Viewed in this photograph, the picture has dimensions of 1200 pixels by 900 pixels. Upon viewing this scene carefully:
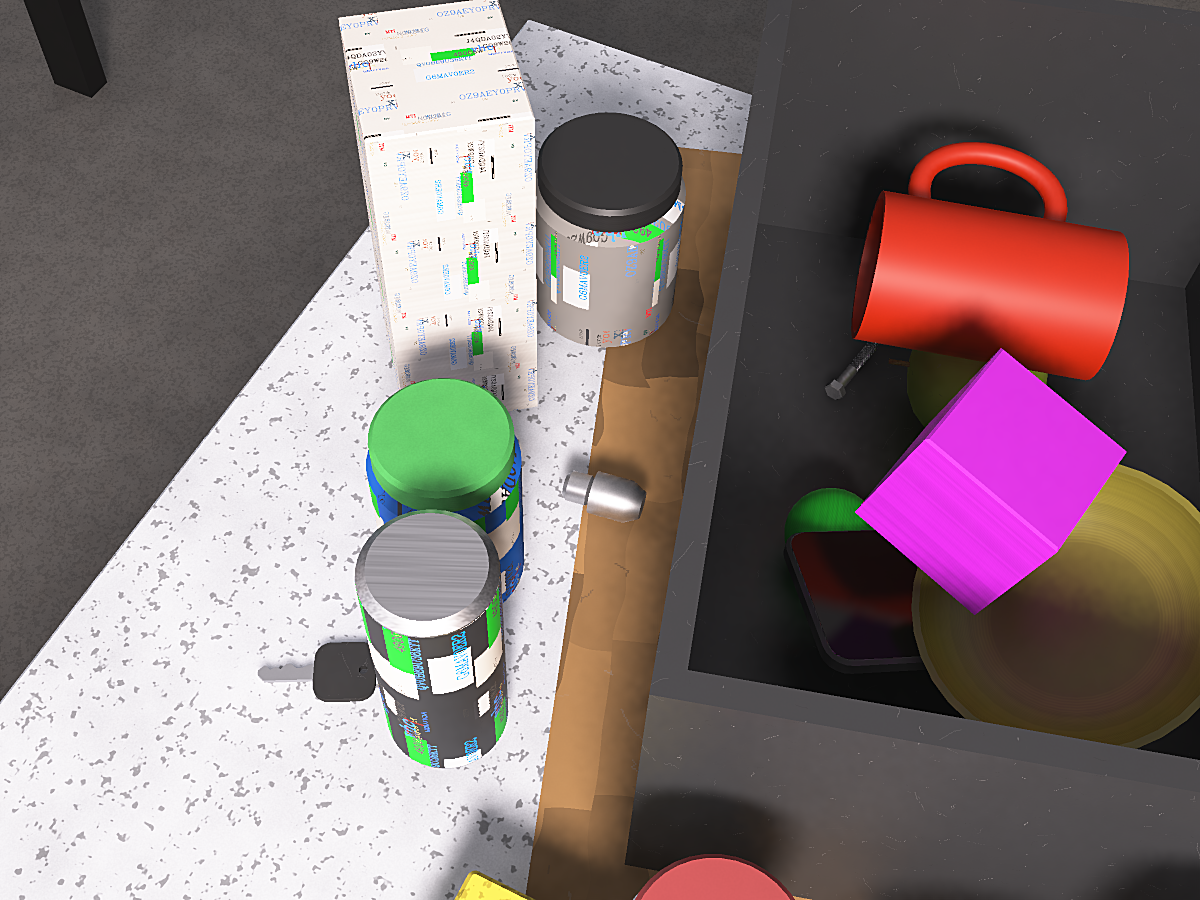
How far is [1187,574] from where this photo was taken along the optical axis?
554 mm

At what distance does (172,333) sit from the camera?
1.585 metres

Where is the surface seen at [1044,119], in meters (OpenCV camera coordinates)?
(0.219, -0.163, 0.692)

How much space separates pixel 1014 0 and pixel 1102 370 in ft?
0.664

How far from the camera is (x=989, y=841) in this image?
0.493 meters

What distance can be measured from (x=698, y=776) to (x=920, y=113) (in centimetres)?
37.5

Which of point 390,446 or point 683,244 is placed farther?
point 683,244

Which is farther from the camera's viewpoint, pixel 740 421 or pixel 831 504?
pixel 740 421

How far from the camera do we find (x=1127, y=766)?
1.426ft

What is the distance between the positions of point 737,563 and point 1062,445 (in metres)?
0.185

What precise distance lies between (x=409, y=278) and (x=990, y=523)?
0.878 feet

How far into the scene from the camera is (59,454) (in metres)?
1.489

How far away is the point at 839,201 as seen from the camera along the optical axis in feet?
2.498

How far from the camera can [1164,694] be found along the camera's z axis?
21.23 inches

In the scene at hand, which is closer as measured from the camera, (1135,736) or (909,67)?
(1135,736)

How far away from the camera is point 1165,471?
700mm

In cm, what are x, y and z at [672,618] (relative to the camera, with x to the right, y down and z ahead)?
(2.4, 5.5, 45.8)
